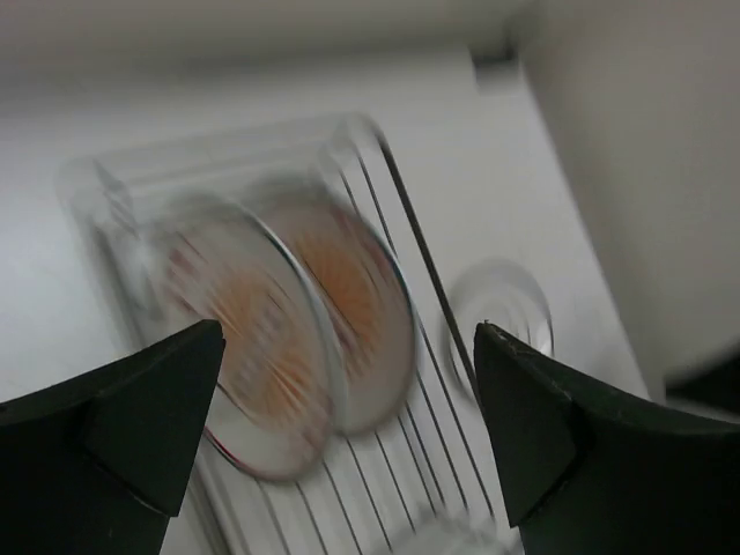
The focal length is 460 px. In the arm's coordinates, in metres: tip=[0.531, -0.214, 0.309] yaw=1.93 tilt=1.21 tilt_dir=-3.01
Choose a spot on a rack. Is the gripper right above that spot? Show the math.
Rack: at (399, 485)
Spot straight below the gripper: (181, 375)
Offset right in the image ≈ 0.231 m
Offset up in the image ≈ -0.108 m
Image right, in the arm's axes = (cos(yaw), sin(yaw)) = (cos(1.93), sin(1.93)) = (-0.352, 0.936)
Image up, in the arm's axes = (-sin(yaw), cos(yaw)) = (-0.936, -0.352)
Move = offset right · image right + offset up · image up = 0.231 · (-0.352, 0.936) + (-0.108) · (-0.936, -0.352) = (0.020, 0.254) m
Goal = tip + move = (0.531, -0.214) + (0.020, 0.254) = (0.551, 0.040) m
Distance to move = √(0.020² + 0.254²) = 0.255 m
Lined up (within 0.02 m)? 0.255 ≥ 0.02, so no
